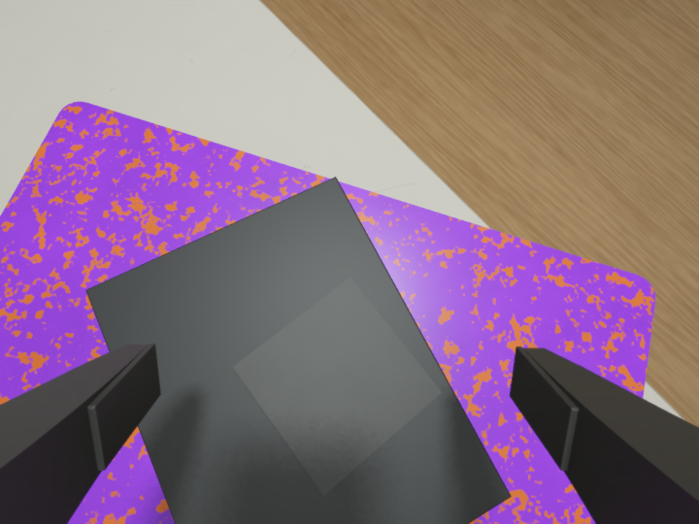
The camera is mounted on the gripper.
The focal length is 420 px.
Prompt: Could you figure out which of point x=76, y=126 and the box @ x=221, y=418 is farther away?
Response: point x=76, y=126

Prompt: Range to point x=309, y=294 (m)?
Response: 0.185

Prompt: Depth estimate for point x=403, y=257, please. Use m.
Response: 0.261

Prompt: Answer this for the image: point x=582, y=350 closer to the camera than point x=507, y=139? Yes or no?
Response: Yes.

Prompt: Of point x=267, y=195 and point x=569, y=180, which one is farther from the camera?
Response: point x=569, y=180

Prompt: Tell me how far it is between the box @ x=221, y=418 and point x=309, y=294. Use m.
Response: 0.062

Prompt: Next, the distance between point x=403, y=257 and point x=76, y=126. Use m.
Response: 0.229

